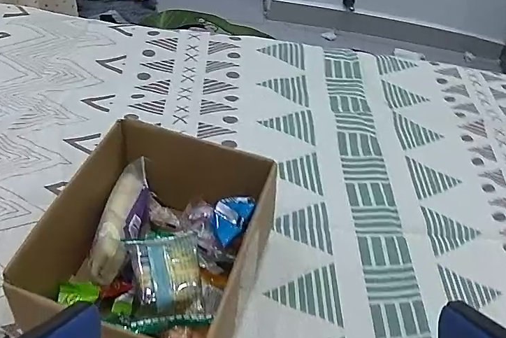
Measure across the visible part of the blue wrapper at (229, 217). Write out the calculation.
Actual size ≈ 4.2 cm
Endpoints: (218, 242), (239, 196)
Size in pixels = sqrt((239 - 218)^2 + (242 - 196)^2) = 51 px
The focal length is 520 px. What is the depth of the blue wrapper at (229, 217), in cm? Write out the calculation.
Distance = focal length * actual size / size in pixels = 520 * 4.2 / 51 = 42.8 cm
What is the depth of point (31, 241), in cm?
33.9
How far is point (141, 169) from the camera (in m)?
0.457
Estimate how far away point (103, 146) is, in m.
0.422
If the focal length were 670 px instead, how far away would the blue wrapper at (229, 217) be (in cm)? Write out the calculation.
Distance = focal length * actual size / size in pixels = 670 * 4.2 / 51 = 55.2 cm
